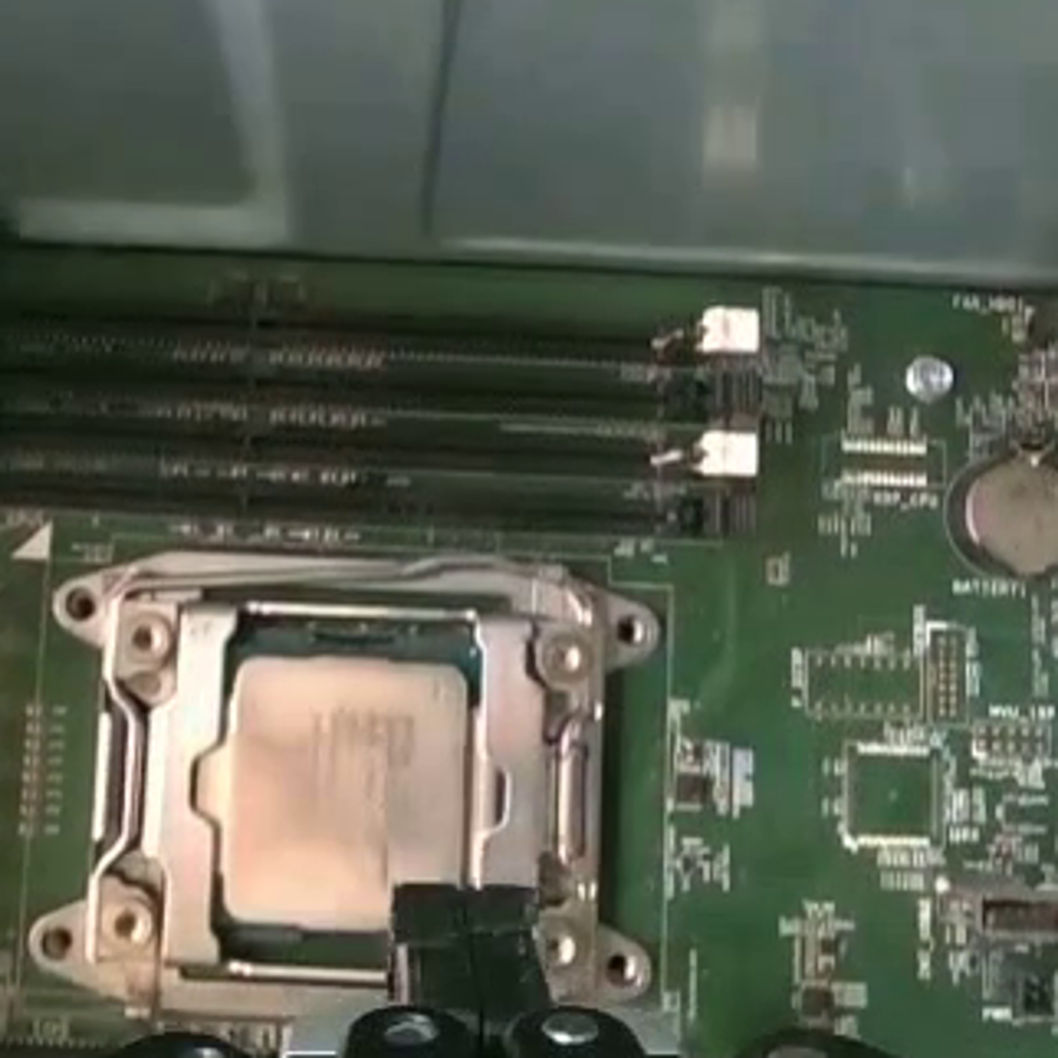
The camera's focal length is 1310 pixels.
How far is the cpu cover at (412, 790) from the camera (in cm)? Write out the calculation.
Actual size ≈ 8.3 cm
Edge pixels: (97, 783), (599, 795)
Size in the image = √((599 - 97)² + (795 - 783)²) = 502 px
Depth = focal length × actual size / size in the image = 1310 × 8.3 / 502 = 21.7 cm
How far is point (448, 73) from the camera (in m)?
0.158
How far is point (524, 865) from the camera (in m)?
0.210
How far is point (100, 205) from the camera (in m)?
0.225
